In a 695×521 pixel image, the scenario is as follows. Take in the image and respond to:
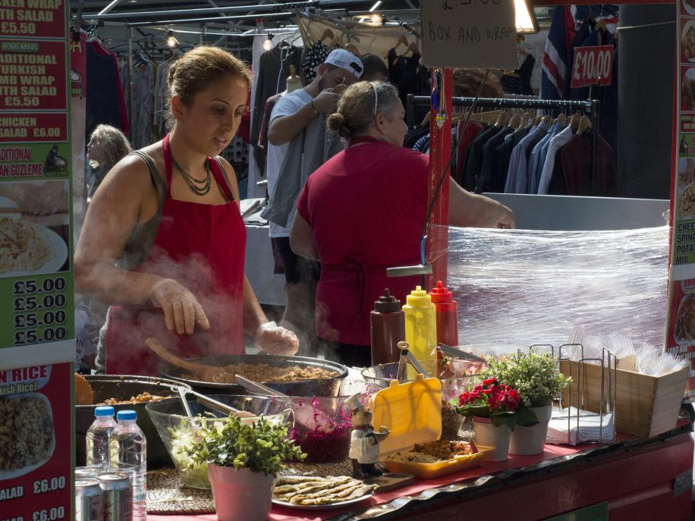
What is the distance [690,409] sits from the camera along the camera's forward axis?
466 centimetres

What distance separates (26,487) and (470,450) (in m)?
1.33

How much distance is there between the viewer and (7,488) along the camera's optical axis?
2568mm

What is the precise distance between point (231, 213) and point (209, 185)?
105 mm

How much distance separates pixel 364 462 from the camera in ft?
11.0

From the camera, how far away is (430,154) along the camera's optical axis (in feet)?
16.5

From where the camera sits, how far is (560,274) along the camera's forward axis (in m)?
5.19

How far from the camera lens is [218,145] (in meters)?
4.84

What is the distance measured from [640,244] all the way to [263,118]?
297 inches

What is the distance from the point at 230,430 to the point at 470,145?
9.08 m

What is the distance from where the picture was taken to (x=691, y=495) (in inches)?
193

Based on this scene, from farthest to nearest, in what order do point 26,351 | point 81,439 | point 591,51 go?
point 591,51 → point 81,439 → point 26,351

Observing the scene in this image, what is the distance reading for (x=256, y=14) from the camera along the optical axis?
13.6m

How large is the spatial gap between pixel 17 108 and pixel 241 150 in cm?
1378

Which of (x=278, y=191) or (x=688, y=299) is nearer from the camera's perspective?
(x=688, y=299)

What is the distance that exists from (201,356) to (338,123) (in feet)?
5.23

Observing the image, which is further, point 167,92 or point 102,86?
point 102,86

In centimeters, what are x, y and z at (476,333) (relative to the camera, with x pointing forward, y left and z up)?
(538, -37, -21)

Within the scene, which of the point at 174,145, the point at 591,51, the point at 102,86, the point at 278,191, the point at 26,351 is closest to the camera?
the point at 26,351

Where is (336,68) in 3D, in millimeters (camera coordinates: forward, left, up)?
(9344, 55, 951)

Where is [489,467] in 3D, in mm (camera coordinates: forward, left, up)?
(3680, -276, -404)

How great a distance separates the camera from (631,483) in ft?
13.8
